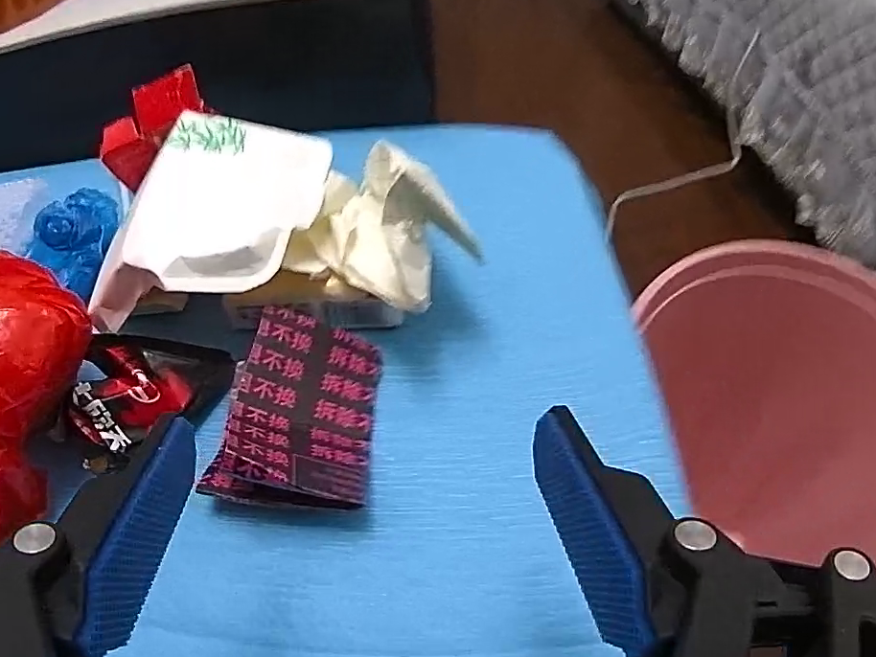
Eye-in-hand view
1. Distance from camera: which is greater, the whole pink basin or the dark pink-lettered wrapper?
the whole pink basin
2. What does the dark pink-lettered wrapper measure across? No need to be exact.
52 mm
